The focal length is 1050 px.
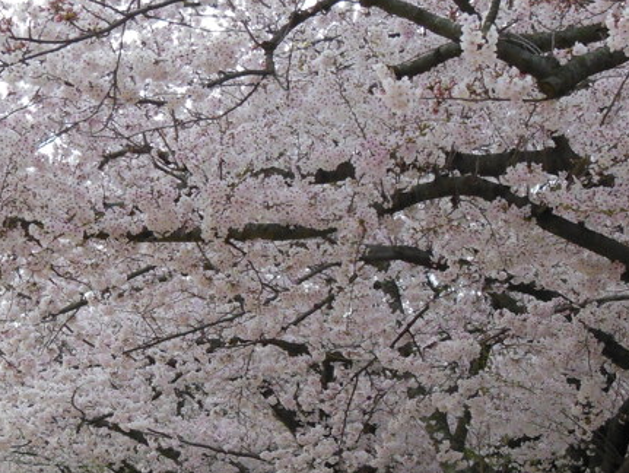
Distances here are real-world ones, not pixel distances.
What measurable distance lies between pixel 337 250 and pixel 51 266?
164 centimetres

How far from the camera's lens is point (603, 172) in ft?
19.9

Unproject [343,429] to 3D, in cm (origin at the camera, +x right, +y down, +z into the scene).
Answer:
(35, 232, 1247)

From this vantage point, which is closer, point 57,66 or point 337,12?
point 57,66

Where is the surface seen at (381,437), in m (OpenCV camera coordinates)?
(0.80, 2.39, 12.41)

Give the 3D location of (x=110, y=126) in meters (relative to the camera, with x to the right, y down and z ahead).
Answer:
(-1.31, -0.70, 6.77)

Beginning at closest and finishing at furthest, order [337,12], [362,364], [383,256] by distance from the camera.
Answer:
1. [383,256]
2. [337,12]
3. [362,364]

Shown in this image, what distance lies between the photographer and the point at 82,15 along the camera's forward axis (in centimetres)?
635

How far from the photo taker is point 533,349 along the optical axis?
32.4ft

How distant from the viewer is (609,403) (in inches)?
379

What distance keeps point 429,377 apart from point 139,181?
15.3 feet

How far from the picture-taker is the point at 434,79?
17.4 ft

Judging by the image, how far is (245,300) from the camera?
22.5ft

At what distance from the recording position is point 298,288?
7.07 meters

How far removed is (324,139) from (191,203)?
1914 mm

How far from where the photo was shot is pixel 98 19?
5472mm

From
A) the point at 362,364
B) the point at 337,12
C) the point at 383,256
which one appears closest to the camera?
the point at 383,256

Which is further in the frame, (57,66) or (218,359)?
(218,359)

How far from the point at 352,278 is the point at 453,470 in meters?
4.75

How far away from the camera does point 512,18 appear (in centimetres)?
738

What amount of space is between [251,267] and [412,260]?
105 centimetres

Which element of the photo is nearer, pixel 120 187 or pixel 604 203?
pixel 604 203

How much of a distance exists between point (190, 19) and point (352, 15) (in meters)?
1.36
